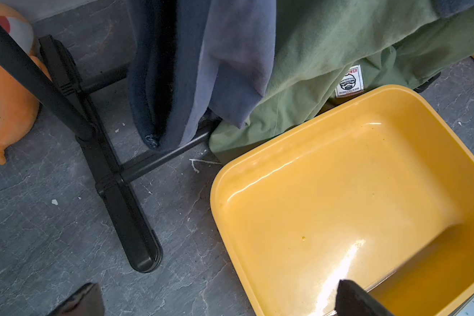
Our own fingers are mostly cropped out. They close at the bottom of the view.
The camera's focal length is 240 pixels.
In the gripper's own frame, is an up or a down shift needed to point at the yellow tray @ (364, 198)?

Down.

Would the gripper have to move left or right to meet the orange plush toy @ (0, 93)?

Left.

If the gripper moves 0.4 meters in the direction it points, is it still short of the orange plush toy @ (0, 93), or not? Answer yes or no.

No.

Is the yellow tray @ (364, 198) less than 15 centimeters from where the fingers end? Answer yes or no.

No.

